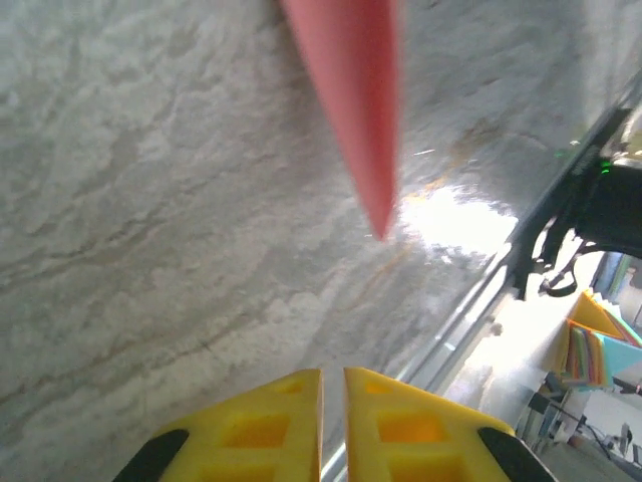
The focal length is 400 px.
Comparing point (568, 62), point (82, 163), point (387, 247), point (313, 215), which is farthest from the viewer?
point (568, 62)

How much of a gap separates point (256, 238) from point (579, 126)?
26.5 centimetres

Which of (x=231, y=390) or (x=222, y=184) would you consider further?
(x=231, y=390)

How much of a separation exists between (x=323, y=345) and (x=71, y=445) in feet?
0.224

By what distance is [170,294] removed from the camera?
0.246 feet

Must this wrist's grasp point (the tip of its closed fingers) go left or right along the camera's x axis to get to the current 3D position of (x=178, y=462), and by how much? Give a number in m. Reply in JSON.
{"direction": "left", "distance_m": 0.023}

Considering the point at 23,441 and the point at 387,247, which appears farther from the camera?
the point at 387,247

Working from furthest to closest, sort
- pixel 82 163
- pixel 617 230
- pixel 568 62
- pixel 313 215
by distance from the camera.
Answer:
pixel 617 230 > pixel 568 62 > pixel 313 215 > pixel 82 163

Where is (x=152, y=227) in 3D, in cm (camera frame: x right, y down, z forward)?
(-3.0, -0.2, 6.7)

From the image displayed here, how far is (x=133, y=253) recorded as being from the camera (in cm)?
6.7

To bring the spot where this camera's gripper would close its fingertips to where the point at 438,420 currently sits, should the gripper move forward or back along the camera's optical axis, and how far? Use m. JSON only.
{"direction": "back", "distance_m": 0.026}

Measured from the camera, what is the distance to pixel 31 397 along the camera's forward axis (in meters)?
0.062

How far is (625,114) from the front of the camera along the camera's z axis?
0.334 m

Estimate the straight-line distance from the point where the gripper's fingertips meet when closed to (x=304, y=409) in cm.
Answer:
2.3

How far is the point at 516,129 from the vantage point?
0.580 ft

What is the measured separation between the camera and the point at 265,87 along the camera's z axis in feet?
0.243

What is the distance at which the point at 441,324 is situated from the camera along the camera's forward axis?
0.197 meters

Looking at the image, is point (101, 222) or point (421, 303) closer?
point (101, 222)

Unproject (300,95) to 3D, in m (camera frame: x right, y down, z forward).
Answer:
(-0.005, -0.030, 0.081)

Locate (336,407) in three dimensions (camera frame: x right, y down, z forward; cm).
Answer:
(0.4, 6.1, 14.4)

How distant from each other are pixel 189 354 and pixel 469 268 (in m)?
0.153

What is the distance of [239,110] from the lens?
0.072 m

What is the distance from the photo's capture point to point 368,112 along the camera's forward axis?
0.081m

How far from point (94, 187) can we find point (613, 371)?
2.530 ft

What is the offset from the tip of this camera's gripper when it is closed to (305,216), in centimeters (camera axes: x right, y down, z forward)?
(-0.6, -4.1, 0.2)

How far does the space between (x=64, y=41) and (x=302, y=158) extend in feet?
0.156

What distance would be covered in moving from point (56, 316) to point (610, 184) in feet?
1.105
